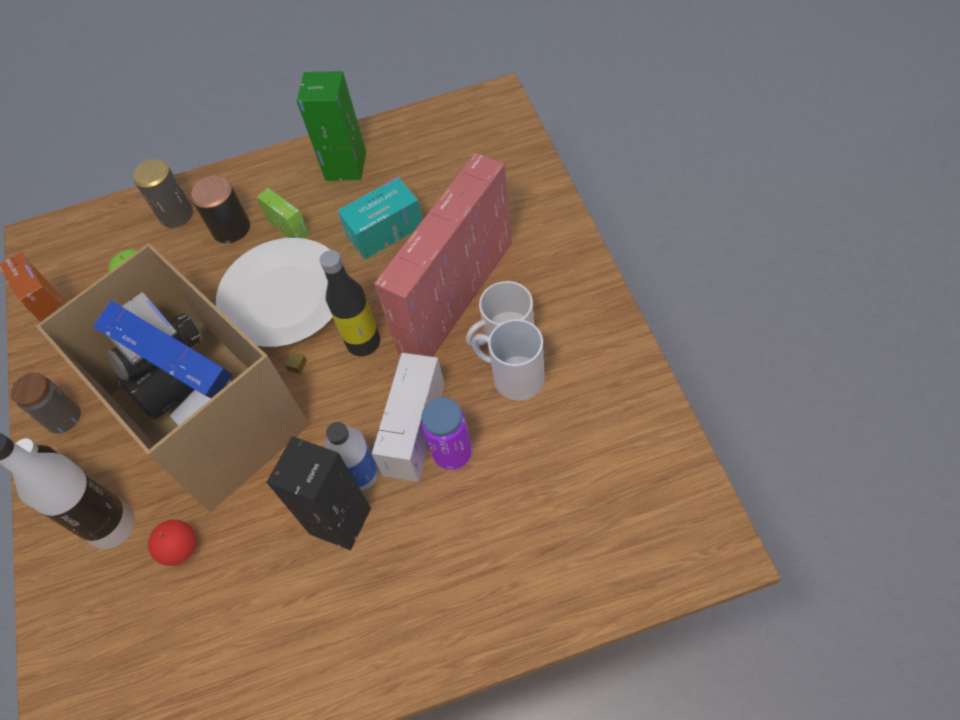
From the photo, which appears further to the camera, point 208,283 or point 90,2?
point 90,2

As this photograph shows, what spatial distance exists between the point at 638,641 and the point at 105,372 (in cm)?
117.4

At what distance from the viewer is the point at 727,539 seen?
117.5 centimetres

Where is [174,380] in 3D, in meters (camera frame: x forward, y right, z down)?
(1.309, -0.483, 0.032)

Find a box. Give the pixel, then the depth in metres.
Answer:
(162,350), 1.166 metres

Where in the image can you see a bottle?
[353,453]

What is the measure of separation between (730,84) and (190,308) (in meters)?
1.859

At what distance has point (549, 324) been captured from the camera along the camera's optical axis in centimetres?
138.3

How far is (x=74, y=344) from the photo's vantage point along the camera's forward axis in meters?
1.266

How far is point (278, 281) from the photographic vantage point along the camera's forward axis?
4.837 feet

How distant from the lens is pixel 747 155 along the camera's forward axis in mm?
2390

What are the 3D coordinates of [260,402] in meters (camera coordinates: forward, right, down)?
(1.191, -0.316, 0.061)

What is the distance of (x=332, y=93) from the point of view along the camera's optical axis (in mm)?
1421

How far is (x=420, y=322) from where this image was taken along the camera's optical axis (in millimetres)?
1269

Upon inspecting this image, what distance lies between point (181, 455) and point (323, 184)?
0.663m

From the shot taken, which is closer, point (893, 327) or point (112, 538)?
point (112, 538)

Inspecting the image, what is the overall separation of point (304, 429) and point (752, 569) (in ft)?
2.315

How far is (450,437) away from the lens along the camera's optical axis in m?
1.168

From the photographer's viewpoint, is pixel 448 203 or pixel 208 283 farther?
pixel 208 283
